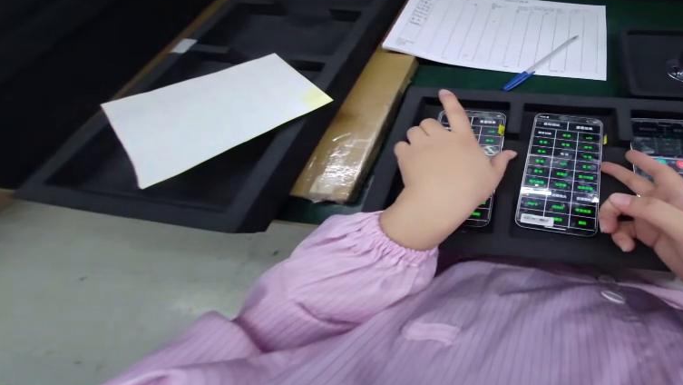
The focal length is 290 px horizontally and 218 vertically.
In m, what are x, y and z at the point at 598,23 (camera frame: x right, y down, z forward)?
(0.328, -0.309, 0.256)

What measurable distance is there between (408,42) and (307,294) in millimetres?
359

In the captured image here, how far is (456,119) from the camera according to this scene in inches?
9.29

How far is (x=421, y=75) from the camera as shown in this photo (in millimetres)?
349

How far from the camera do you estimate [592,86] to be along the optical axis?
0.801 ft

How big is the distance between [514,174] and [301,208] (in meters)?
0.224

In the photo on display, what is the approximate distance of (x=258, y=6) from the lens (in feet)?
1.460

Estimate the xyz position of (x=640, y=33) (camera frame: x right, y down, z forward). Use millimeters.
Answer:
(345, -257, 207)

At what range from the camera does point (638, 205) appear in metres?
0.132

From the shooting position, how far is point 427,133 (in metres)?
0.250

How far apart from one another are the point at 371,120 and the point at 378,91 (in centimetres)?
5.4

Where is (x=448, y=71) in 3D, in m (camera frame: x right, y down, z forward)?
(0.115, -0.201, 0.336)

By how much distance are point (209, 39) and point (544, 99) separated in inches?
17.56

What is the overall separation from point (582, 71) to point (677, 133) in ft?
0.507

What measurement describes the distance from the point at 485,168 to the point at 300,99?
21.8 cm

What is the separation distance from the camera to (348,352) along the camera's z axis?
8.23 inches

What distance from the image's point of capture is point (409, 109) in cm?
31.3

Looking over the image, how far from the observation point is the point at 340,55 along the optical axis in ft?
1.127
